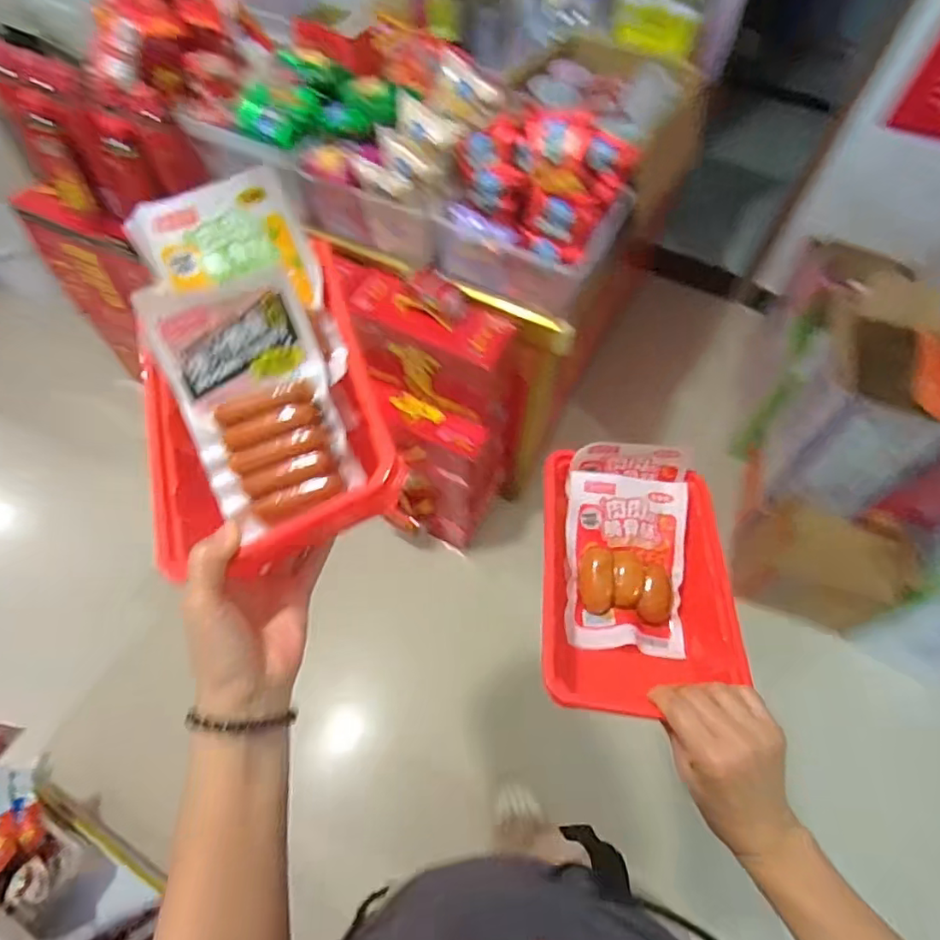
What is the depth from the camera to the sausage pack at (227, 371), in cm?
35.8
